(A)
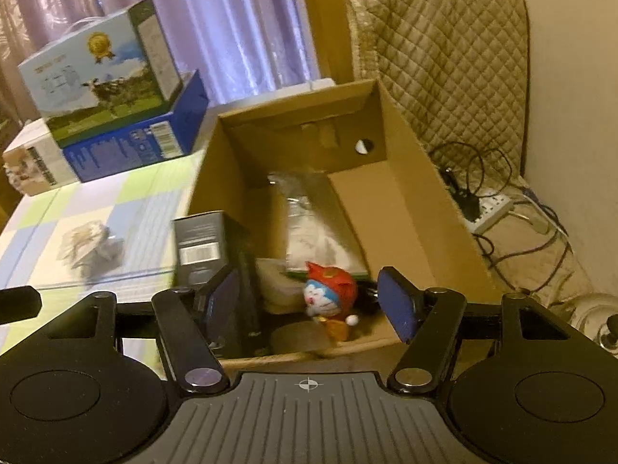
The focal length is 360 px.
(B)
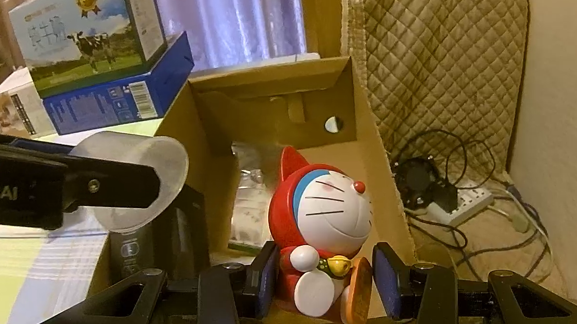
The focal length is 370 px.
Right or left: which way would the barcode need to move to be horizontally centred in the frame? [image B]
Right

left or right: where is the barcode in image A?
Left

